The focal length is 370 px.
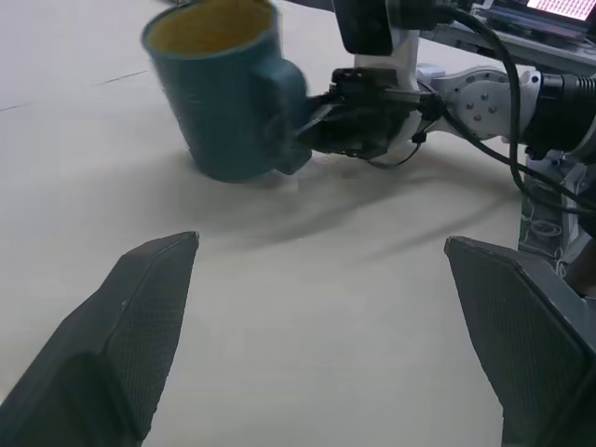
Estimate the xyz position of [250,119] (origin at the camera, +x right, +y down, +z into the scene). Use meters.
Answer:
(-0.027, -0.062, 0.215)

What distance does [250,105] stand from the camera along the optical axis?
0.685 feet

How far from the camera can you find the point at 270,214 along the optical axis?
9.40 inches

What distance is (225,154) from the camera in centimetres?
22.9

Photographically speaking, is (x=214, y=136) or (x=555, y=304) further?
(x=214, y=136)

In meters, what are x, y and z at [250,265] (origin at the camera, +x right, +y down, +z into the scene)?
(-0.026, 0.022, 0.202)

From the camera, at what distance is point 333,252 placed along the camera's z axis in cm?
21.9

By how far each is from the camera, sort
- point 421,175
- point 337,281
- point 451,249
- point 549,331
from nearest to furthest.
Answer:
1. point 549,331
2. point 451,249
3. point 337,281
4. point 421,175

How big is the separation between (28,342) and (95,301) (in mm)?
121

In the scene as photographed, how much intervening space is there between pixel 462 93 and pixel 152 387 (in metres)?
0.284

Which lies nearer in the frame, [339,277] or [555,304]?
[555,304]

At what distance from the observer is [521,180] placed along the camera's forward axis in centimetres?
29.7

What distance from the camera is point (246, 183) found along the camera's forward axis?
0.859ft

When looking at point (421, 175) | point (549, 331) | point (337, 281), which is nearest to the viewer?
point (549, 331)

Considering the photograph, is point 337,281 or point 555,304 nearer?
point 555,304

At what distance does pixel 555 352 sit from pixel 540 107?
263 millimetres

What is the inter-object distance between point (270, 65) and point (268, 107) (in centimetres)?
2.3

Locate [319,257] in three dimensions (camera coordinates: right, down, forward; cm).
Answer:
(1.3, 1.9, 21.4)

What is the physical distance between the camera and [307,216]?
9.53 inches

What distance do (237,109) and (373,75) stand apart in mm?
92

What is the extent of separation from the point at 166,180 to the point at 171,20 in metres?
0.099

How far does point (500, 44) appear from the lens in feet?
0.748

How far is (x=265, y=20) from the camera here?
21.2 cm
